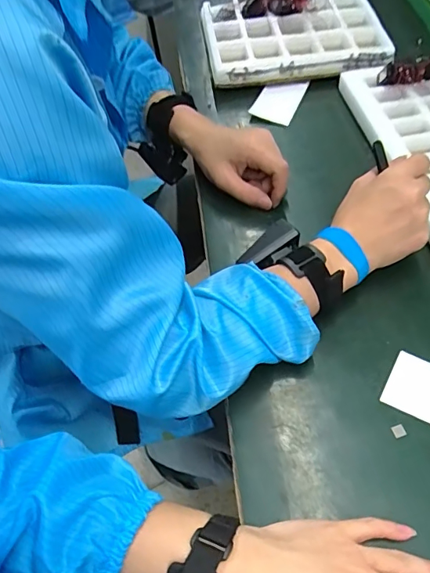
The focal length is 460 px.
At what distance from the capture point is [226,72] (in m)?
0.672

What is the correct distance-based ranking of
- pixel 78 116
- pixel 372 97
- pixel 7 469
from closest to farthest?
1. pixel 78 116
2. pixel 7 469
3. pixel 372 97

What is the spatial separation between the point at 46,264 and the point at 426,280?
36.2 cm

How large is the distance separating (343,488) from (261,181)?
36.0 cm

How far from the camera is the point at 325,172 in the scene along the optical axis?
23.55 inches

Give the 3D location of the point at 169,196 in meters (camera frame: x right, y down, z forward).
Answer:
(-0.073, -0.144, 0.839)

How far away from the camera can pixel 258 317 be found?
392 millimetres

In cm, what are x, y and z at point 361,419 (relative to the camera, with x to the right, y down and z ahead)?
(13.0, 12.1, 38.4)

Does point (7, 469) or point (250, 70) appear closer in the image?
point (7, 469)

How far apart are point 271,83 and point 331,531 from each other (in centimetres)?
59.1

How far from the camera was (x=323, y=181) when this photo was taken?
23.32 inches

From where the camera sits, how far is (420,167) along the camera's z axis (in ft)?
1.490

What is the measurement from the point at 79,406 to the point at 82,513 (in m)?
0.338

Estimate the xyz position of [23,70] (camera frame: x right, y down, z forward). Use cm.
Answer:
(-9.8, -10.8, 26.9)

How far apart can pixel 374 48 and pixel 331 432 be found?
55.5 cm

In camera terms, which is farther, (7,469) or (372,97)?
(372,97)

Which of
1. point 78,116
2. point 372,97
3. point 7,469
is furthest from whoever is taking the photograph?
point 372,97

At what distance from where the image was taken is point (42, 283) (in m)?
0.307

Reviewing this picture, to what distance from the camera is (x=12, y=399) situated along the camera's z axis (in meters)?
0.555

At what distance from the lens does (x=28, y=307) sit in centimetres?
32.8

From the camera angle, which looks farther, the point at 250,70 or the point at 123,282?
the point at 250,70

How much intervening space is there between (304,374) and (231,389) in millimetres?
81

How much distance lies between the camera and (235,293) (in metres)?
0.399
